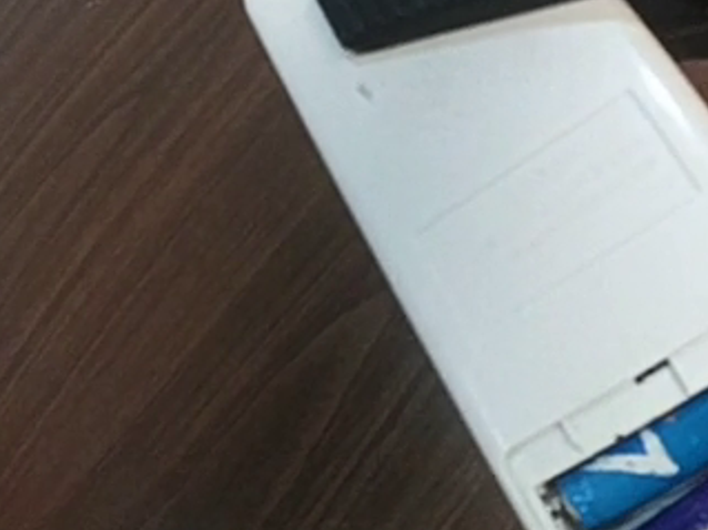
How much distance separates the camera from the surface at (240, 486)? Answer in a sentence.
The surface at (240, 486) sits about 11.2 inches away.
Give me the range from the camera to the surface at (334, 227). Answer in a sentence.
The depth is 12.0 inches.
Depth reading at the surface at (280, 267)? Tell me briefly.
Looks like 12.1 inches.
How far back from the lens is the surface at (691, 158)? Tell me briefly.
Approximately 3.7 inches.
Out of the surface at (245, 296) and the surface at (92, 158), which is closer in? Tell me briefly.
Closer: the surface at (245, 296)
What's the spatial distance between the surface at (691, 158) and the surface at (334, 227)? Tell me briefly.
Roughly 8.6 inches in a straight line.
I'd like to know the distance between the surface at (92, 158) and the surface at (240, 486). Answer in a sentence.
It's about 7.5 inches.
